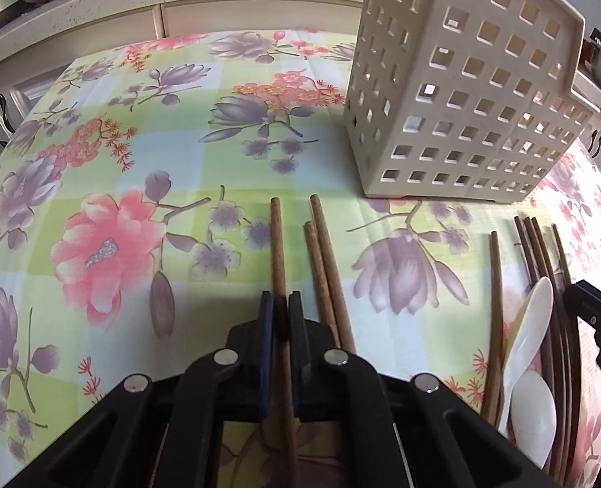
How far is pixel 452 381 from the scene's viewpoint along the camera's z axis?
12.2cm

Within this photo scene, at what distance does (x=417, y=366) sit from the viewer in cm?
12.5

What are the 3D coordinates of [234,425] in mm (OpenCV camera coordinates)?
(-27, 78, 105)

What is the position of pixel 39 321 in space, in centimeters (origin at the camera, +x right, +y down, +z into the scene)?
(-14.3, 4.6, 10.9)

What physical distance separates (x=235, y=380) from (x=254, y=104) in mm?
201

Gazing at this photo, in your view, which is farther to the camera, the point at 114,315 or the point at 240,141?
the point at 240,141

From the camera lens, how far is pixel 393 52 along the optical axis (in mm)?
105

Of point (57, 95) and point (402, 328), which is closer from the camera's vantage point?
point (402, 328)

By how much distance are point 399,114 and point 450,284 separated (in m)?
0.096

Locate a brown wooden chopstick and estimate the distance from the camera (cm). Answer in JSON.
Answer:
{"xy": [278, 245], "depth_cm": 14.7}

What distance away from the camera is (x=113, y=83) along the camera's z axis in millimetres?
220

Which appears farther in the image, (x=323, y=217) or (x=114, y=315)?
(x=323, y=217)

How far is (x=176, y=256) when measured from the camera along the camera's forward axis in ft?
0.459

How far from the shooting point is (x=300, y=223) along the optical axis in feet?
0.515

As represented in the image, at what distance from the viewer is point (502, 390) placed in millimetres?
115

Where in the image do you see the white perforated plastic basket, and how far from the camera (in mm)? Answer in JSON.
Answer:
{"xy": [463, 75], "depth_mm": 93}

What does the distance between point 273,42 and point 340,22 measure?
9.8 cm

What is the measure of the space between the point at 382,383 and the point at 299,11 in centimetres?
37.8

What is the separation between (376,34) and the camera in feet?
0.383
